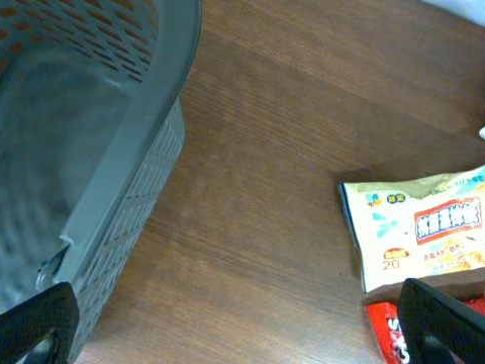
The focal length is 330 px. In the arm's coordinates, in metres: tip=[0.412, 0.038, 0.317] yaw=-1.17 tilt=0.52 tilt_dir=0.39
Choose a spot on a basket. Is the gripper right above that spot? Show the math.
Basket: at (38, 152)
Going straight down, the gripper lands at: (238, 225)
Gap right in the image ≈ -0.247 m
Gap up in the image ≈ 0.089 m
Image right, in the arm's axes = (cos(yaw), sin(yaw)) = (cos(-1.17), sin(-1.17)) = (0.390, -0.921)
Image up, in the arm's axes = (-sin(yaw), cos(yaw)) = (0.921, 0.390)
Move = gap right × image right + gap up × image up = -0.247 × (0.390, -0.921) + 0.089 × (0.921, 0.390) = (-0.014, 0.262) m
Goal = tip + move = (0.412, 0.038) + (-0.014, 0.262) = (0.398, 0.300) m
Distance to move = √((-0.014)² + 0.262²) = 0.262 m
Lined up (within 0.02 m)? 0.262 ≥ 0.02, so no
